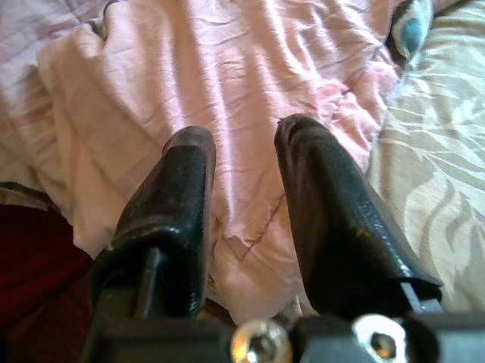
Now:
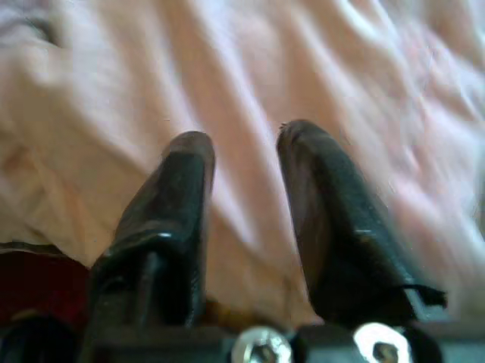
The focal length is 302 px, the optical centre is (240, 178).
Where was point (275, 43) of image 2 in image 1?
[239, 63]
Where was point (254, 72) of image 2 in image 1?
[222, 76]
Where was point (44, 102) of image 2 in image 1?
[84, 66]
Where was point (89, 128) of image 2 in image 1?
[109, 87]
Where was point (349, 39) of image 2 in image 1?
[285, 70]
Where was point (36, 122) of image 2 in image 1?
[72, 81]
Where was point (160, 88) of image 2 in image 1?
[161, 72]
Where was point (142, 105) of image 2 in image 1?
[148, 80]
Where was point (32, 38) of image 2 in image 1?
[85, 30]
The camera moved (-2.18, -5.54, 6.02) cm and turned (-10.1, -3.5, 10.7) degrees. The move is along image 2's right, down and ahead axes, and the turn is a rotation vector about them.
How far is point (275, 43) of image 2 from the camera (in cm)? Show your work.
Same point in image 1: (239, 63)
Lens distortion: small
Corrected for the turn = (239, 63) rotated by (10.1, 3.5, -10.7) degrees = (230, -2)
Parallax in x = 230 - 275 = -45 px
Pixels from centre = 230 - 240 = -10 px
Depth = (focal length * move right - pixels from centre * move ahead) / parallax = (302 * (-2.18) - (-10) * 6.02) / (-45) = (-658.36 - (-60.2)) / (-45) = -598.16 / (-45) = 13.3 cm
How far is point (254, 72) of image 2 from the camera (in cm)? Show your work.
Same point in image 1: (222, 76)
Lens distortion: small
Corrected for the turn = (222, 76) rotated by (10.1, 3.5, -10.7) degrees = (214, 17)
Parallax in y = 17 - 72 = -55 px
Pixels from centre = 17 - 178 = -161 px
Depth = (focal length * move down - pixels from centre * move ahead) / parallax = (302 * (-5.54) - (-161) * 6.02) / (-55) = (-1673.08 - (-969.22)) / (-55) = -703.86 / (-55) = 12.8 cm
